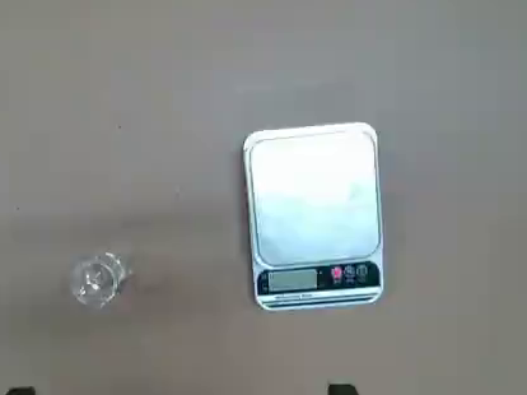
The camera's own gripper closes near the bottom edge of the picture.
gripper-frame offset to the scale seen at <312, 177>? The fingertips will meet the scale seen at <312, 177> after a gripper-frame move of 11.3 centimetres to the right, 5.1 centimetres up and 38.5 centimetres forward.
